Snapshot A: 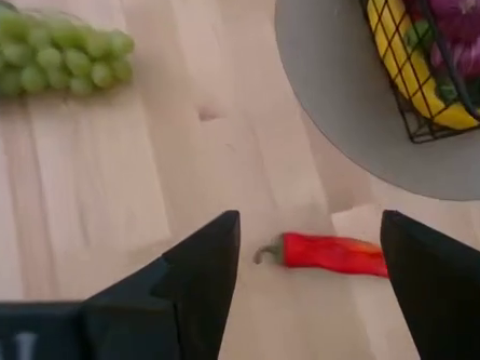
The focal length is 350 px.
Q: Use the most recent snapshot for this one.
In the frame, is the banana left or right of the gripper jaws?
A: Right.
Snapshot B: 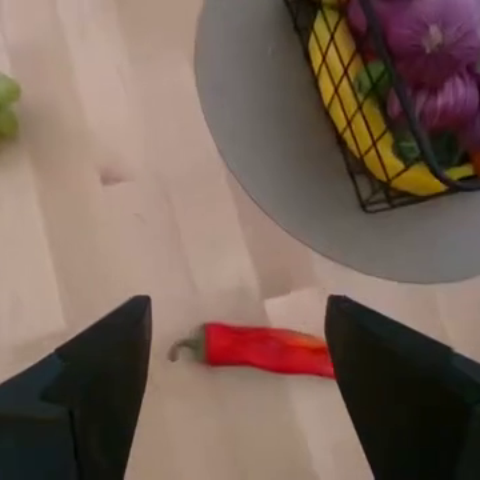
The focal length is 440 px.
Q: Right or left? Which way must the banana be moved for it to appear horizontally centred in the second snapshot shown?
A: Left.
